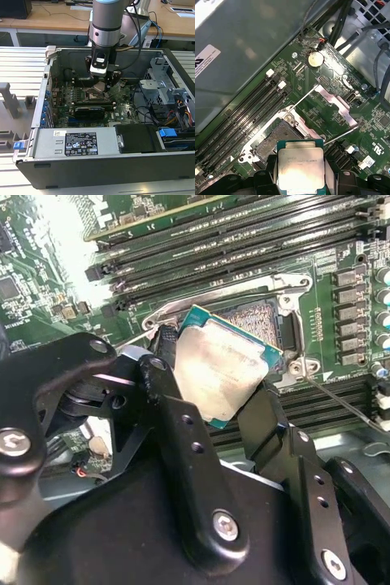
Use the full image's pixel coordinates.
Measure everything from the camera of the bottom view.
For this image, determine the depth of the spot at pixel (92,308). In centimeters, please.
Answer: About 19.3cm.
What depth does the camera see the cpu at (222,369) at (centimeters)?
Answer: About 14.2cm.
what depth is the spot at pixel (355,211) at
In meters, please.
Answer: About 0.162m.
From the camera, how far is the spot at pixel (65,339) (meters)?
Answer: About 0.096m.
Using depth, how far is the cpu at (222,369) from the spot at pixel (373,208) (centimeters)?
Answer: About 10.9cm.
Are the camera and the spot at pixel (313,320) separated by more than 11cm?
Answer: Yes.
